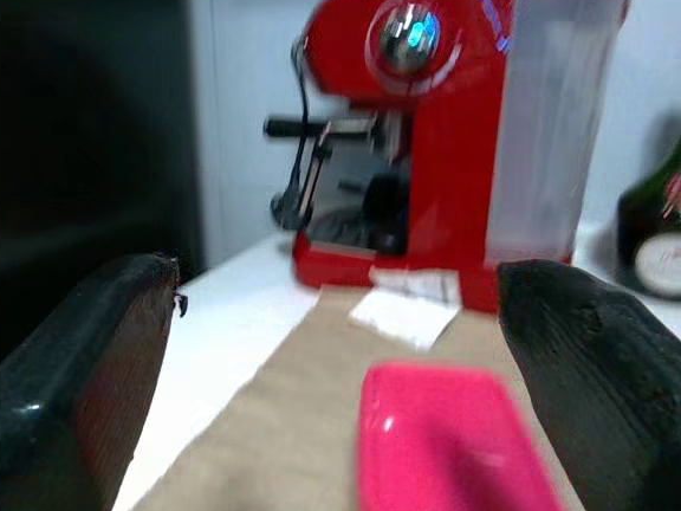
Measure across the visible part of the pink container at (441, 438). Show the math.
True span ≈ 6.4 cm
Edge pixels: (357, 438), (530, 438)
Span in pixels = 530 − 357 = 173 px
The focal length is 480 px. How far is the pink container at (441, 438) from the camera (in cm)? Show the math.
Distance = focal length × true span ÷ span in pixels = 480 × 6.4 ÷ 173 = 17.8 cm
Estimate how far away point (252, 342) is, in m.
0.373
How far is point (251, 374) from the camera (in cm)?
33.0
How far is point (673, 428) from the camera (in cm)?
5.5
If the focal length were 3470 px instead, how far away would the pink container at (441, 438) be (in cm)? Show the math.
Distance = focal length × true span ÷ span in pixels = 3470 × 6.4 ÷ 173 = 128.4 cm
